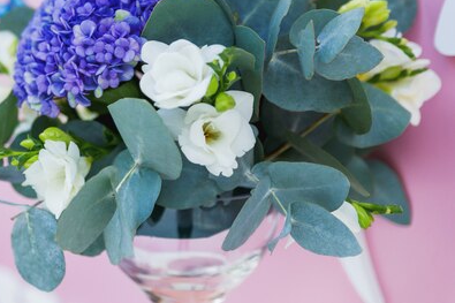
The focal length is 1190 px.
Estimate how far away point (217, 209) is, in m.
0.802
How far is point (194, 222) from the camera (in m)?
0.808
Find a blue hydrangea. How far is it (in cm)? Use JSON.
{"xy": [92, 28], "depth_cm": 75.3}
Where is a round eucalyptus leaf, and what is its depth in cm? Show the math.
Location: (189, 21)
Edges: (149, 19), (232, 25)
Span in pixels = √((232 - 149)² + (25 - 19)²) = 83 px
True span ≈ 5.3 cm
Depth = focal length · true span / span in pixels = 1190 · 5.3 / 83 = 76.0 cm
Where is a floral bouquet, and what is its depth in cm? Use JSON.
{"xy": [189, 105], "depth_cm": 74.5}
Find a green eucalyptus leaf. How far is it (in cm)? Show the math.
Location: (129, 205)
Edges: (116, 264), (138, 165)
Span in pixels = √((138 - 116)² + (264 - 165)²) = 101 px
True span ≈ 6.4 cm
Depth = focal length · true span / span in pixels = 1190 · 6.4 / 101 = 75.4 cm
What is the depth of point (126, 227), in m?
0.733
